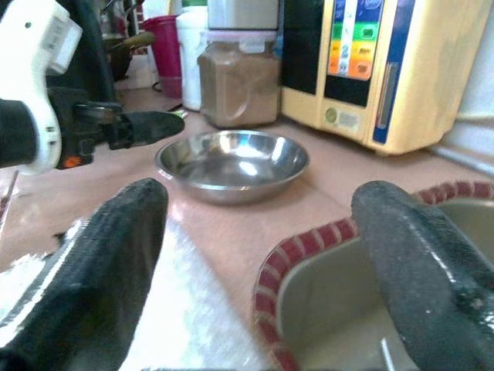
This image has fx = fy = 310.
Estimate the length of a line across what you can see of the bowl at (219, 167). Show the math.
Real span ~ 14.4 cm
Opposite edges: (157, 167), (306, 167)
Apparent span = 306 - 157 = 149 px
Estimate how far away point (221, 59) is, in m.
0.441
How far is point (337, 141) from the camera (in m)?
0.443
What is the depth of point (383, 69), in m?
0.332
